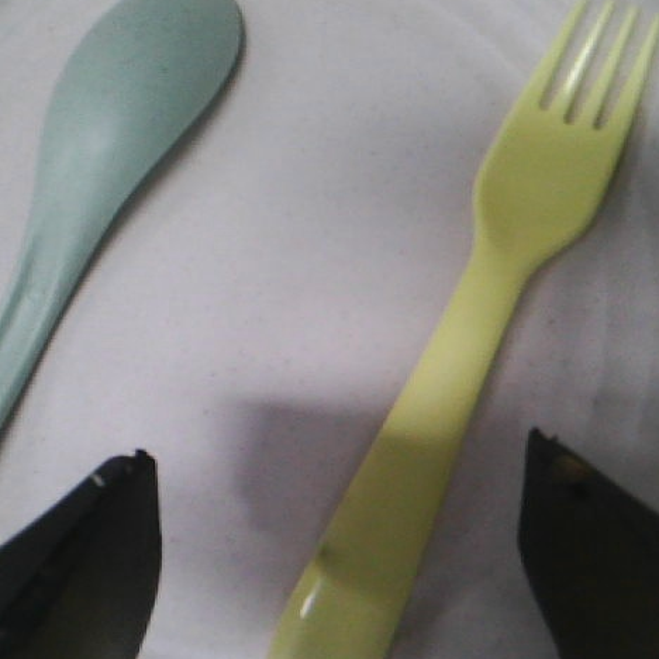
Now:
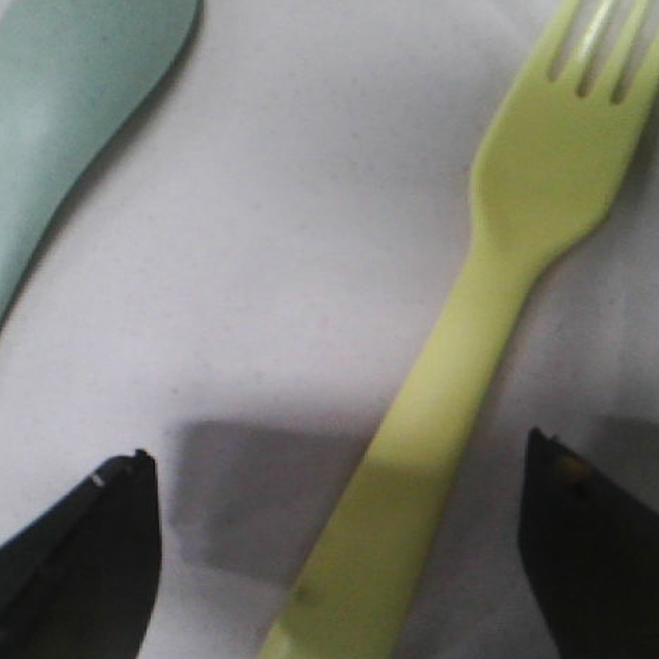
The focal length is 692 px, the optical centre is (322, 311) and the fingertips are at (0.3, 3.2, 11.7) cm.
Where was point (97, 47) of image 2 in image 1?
[157, 76]
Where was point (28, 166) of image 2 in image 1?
[93, 177]
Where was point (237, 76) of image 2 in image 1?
[273, 103]
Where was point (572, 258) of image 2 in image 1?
[561, 261]
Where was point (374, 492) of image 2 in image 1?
[388, 464]
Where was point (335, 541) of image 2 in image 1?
[355, 508]
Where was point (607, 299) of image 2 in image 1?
[592, 297]
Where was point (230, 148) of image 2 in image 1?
[265, 164]
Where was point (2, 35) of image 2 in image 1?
[75, 66]
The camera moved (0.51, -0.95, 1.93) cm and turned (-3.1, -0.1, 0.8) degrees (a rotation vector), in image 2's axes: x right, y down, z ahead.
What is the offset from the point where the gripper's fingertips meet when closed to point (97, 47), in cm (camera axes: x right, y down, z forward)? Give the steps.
Same point in image 1: (157, 76)
Lens distortion: small
Without the rotation = (157, 76) rotated by (3.1, 0.1, -0.8) degrees = (151, 36)
Parallax in x = 151 - 97 = 54 px
Pixels from centre = 151 - 322 = -171 px
Depth = (focal length * move right - pixels from centre * move ahead) / parallax = (692 * 0.51 - (-171) * 1.93) / 54 = (352.92 - (-330.03)) / 54 = 682.95 / 54 = 12.6 cm
Right of the camera = (x - centre x) * depth / focal length = (97 - 322) * 12.6 / 692 = -4.1 cm
Down from the camera = (y - centre y) * depth / focal length = (47 - 311) * 12.6 / 692 = -4.8 cm
From the fingertips = (right, down, depth) - fingertips = (-4.1, -4.8, 12.6) - (0.3, 3.2, 11.7) = (-4.4, -8.0, 0.9) cm
Between the fingers? no
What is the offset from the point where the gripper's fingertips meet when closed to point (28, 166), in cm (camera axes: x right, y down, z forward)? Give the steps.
Same point in image 1: (93, 177)
Lens distortion: small
Without the rotation = (93, 177) rotated by (3.1, 0.1, -0.8) degrees = (89, 141)
Parallax in x = 89 - 28 = 61 px
Pixels from centre = 89 - 322 = -233 px
Depth = (focal length * move right - pixels from centre * move ahead) / parallax = (692 * 0.51 - (-233) * 1.93) / 61 = (352.92 - (-449.69)) / 61 = 802.61 / 61 = 13.2 cm
Right of the camera = (x - centre x) * depth / focal length = (28 - 322) * 13.2 / 692 = -5.6 cm
Down from the camera = (y - centre y) * depth / focal length = (166 - 311) * 13.2 / 692 = -2.8 cm
From the fingertips = (right, down, depth) - fingertips = (-5.6, -2.8, 13.2) - (0.3, 3.2, 11.7) = (-5.9, -6.0, 1.5) cm
Between the fingers? no
